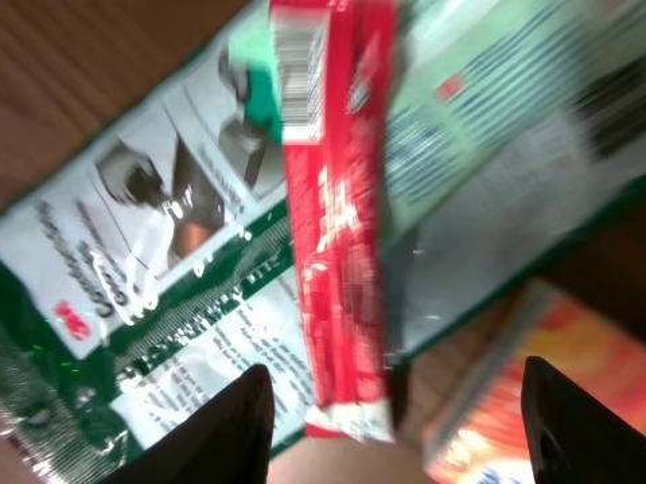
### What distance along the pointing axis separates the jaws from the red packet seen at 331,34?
I'd say 5.2 cm.

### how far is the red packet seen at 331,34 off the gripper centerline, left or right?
About 1.5 cm left.

